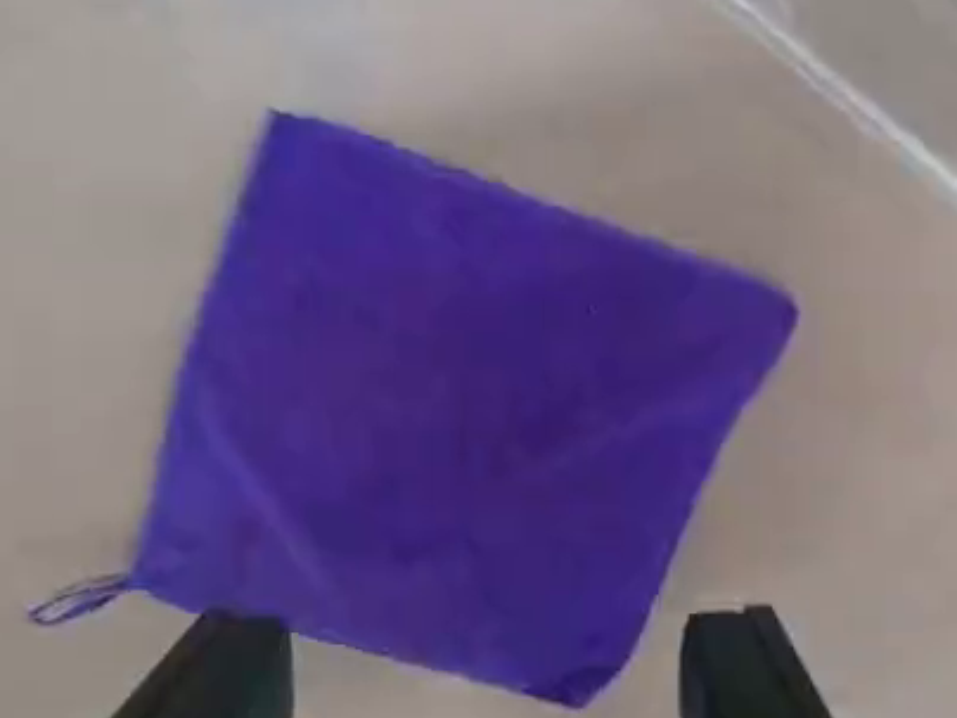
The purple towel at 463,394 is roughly 28.7 cm across.
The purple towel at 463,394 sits 48.6 cm from the camera.
